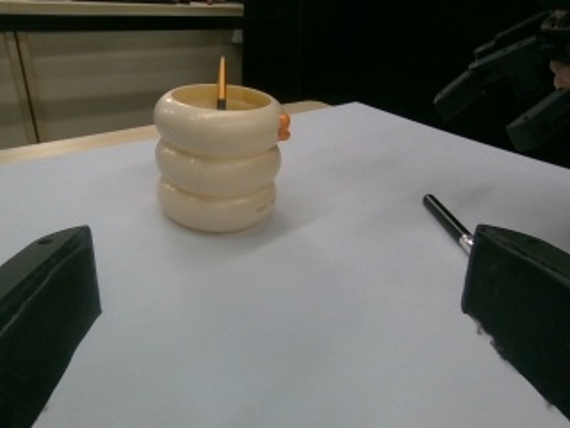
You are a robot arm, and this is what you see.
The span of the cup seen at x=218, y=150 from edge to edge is 10 cm.
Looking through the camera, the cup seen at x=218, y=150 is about 27 cm away.
